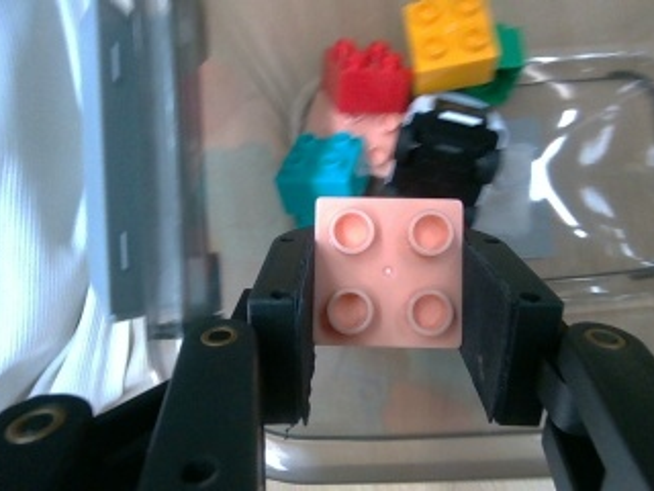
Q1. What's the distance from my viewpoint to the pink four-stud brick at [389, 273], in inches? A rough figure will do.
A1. around 4 in

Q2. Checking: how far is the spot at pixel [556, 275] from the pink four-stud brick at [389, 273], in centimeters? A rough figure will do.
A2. around 15 cm

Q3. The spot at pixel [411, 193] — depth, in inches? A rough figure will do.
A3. around 8 in

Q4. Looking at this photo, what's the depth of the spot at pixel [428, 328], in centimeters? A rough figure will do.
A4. around 10 cm

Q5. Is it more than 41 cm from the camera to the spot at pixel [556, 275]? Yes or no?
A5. no

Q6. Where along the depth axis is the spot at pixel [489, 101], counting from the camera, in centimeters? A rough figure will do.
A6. around 21 cm

